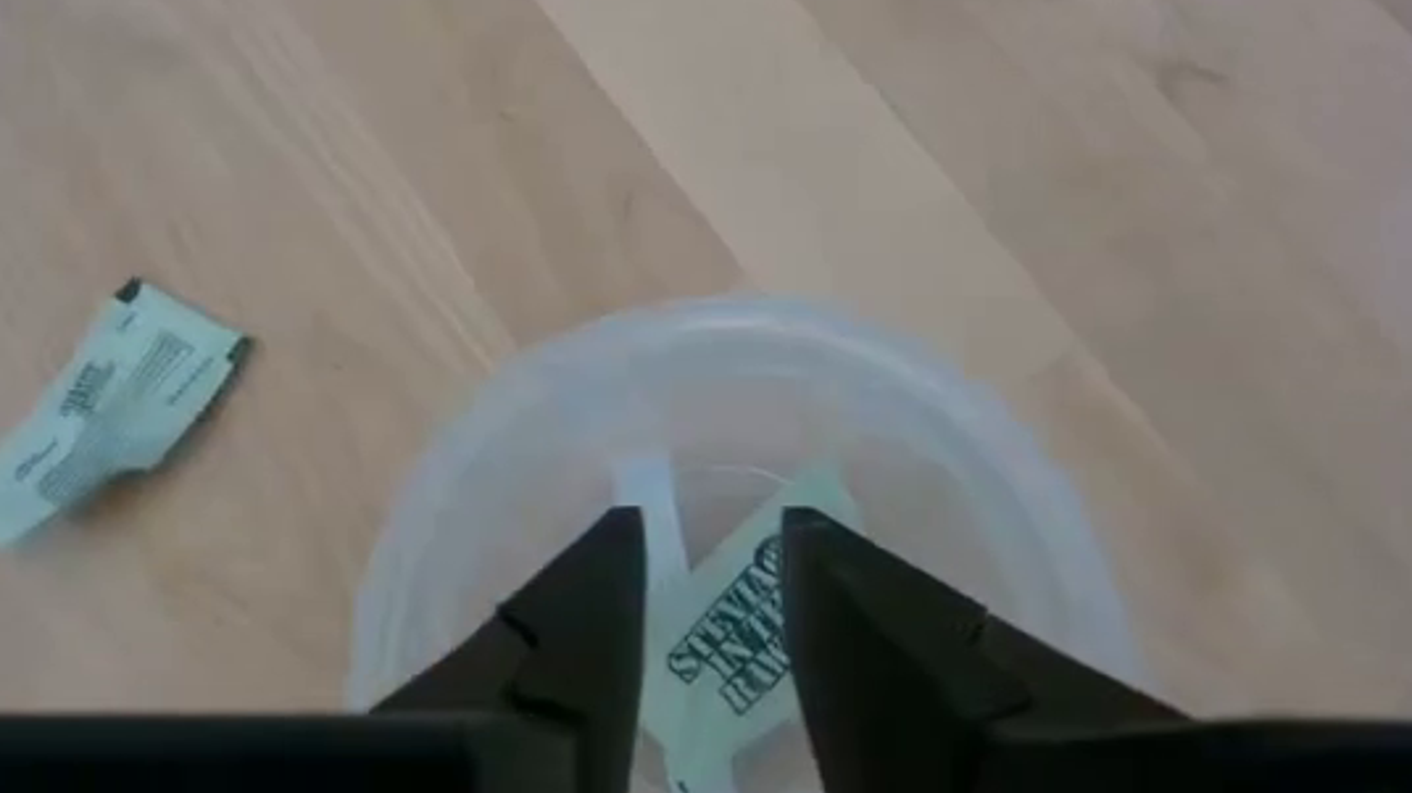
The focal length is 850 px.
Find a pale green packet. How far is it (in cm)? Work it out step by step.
Pixel: (156, 359)
Edge pixels: (3, 545), (194, 309)
Size in pixels = √((194 − 3)² + (545 − 309)²) = 304 px
True size ≈ 6.1 cm
Distance from the camera = focal length × true size / size in pixels = 850 × 6.1 / 304 = 17.1 cm
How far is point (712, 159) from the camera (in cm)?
18.1
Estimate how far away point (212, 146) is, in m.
0.19
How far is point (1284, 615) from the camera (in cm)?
15.6
